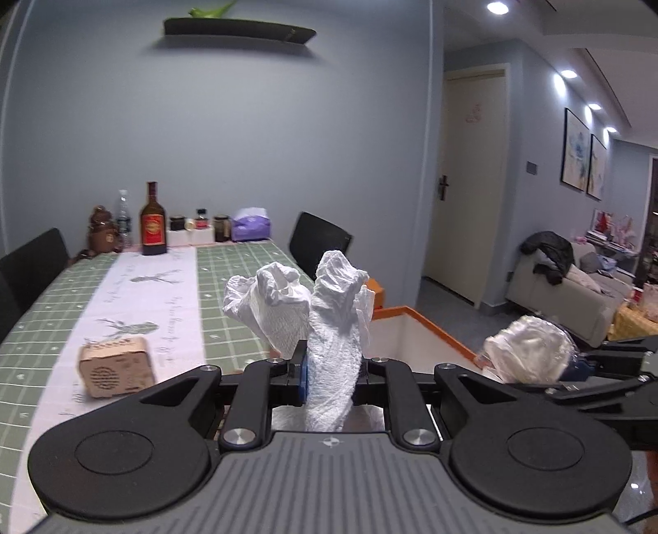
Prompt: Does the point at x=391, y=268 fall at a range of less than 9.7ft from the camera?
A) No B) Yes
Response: B

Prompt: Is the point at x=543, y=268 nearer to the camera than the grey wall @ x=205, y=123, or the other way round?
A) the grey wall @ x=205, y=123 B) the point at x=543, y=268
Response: A

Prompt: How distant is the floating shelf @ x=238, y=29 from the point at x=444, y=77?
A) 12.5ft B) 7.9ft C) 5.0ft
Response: B

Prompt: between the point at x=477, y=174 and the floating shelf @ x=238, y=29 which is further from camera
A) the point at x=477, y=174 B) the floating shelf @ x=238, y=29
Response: A

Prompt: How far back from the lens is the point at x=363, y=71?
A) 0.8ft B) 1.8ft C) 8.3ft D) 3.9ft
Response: D

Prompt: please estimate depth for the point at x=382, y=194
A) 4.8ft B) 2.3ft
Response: A

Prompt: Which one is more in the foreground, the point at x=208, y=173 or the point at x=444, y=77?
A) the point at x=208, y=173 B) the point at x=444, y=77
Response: A

